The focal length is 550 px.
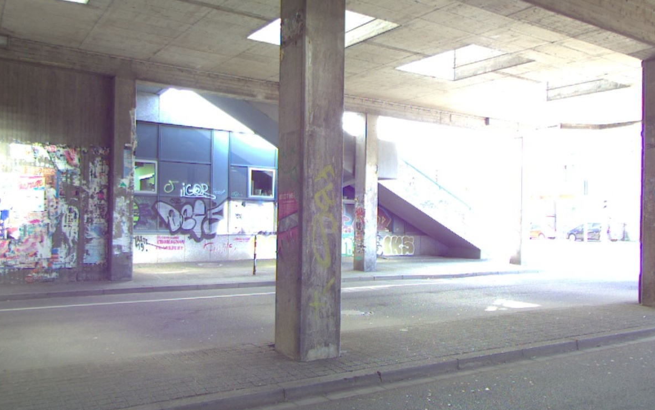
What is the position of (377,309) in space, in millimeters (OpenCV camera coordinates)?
(792, 1594, 8675)

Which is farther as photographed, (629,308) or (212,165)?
(212,165)

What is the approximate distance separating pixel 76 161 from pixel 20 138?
118cm

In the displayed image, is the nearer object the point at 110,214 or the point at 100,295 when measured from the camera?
the point at 100,295

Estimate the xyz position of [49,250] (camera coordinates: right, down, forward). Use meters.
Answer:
(-5.99, 0.95, 11.45)

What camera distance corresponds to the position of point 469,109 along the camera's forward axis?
18334 millimetres

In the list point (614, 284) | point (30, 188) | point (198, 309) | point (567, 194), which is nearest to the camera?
point (198, 309)

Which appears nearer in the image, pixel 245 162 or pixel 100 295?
pixel 100 295

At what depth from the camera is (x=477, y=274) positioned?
50.9 ft

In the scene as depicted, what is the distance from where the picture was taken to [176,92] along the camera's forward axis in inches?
651

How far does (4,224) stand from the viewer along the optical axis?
1096 centimetres

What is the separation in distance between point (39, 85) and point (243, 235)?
26.4 feet

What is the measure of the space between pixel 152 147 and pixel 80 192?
4551mm

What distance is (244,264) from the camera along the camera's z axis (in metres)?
15.6

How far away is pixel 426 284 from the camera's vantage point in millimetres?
12567

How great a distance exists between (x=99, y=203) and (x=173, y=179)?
4.56m

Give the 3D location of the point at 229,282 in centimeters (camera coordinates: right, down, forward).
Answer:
(-226, 172, 1246)

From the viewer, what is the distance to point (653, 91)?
9434 mm

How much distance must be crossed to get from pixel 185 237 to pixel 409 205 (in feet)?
26.4

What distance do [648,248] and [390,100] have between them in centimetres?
876

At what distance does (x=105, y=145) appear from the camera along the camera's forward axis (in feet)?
39.8

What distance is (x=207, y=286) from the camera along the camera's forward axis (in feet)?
37.6

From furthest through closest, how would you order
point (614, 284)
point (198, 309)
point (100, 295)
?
point (614, 284) > point (100, 295) > point (198, 309)
